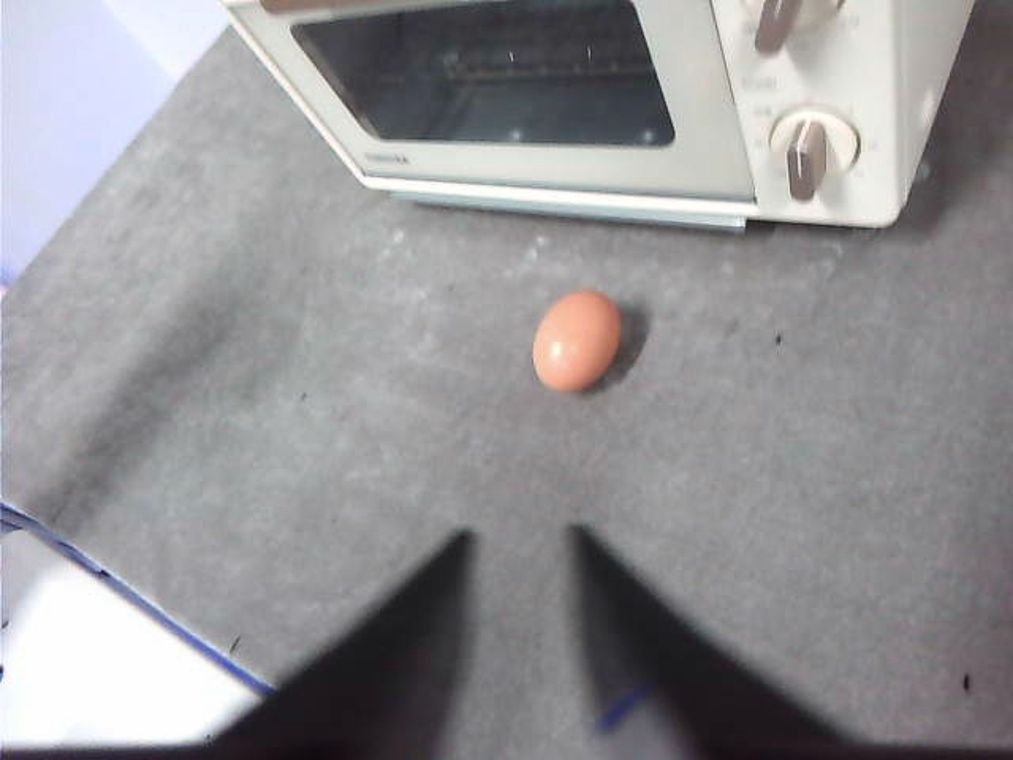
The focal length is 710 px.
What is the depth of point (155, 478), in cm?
49.7
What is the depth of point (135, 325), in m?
0.615
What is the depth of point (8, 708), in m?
0.439
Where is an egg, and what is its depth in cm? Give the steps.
Position in the image: (575, 339)
Endpoints: (577, 292), (577, 391)
Span in the image = 391 - 292 = 99 px
Physical span ≈ 5.4 cm
Distance = focal length × physical span / span in the image = 710 × 5.4 / 99 = 38.7 cm
